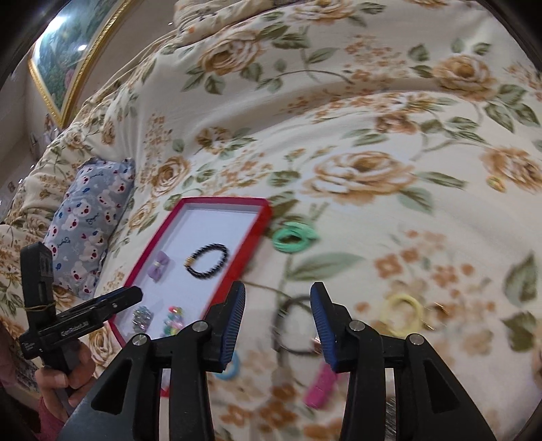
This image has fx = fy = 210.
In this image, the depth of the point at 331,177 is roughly 28.4 cm.
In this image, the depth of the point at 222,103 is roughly 44.6 cm.
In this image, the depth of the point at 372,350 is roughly 6.1 cm.
